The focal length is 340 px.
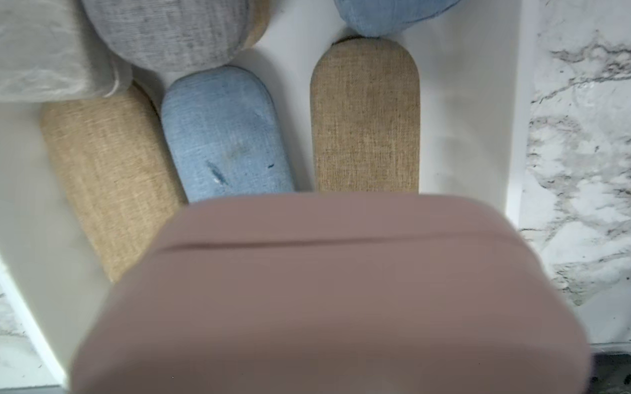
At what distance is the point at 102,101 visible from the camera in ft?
0.60

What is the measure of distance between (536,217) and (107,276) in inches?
11.49

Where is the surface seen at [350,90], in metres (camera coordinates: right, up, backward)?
(0.019, 0.052, -0.182)

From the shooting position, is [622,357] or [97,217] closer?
[97,217]

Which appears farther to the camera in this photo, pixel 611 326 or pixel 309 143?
pixel 611 326

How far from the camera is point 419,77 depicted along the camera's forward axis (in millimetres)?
183

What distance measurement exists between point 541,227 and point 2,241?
1.049 feet

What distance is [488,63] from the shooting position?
0.513 ft

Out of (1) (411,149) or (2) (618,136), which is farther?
(2) (618,136)

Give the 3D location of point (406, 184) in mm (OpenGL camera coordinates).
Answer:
(53, 6, -191)

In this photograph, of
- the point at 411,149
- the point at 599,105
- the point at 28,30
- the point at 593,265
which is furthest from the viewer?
the point at 593,265

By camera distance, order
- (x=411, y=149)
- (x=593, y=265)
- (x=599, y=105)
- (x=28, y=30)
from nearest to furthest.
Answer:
(x=28, y=30), (x=411, y=149), (x=599, y=105), (x=593, y=265)

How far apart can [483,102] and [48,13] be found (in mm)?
186

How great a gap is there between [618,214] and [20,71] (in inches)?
13.92

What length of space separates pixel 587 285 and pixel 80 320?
0.35 m

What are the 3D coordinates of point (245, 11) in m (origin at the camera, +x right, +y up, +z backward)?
(-0.027, 0.069, -0.143)

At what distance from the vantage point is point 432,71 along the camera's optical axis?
0.656ft

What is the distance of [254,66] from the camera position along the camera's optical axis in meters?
0.20

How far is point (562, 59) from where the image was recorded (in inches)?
8.04

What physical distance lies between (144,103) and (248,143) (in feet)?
0.19

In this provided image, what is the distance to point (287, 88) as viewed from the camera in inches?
8.20

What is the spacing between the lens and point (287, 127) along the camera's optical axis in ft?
0.70

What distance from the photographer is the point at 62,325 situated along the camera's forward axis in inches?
7.38
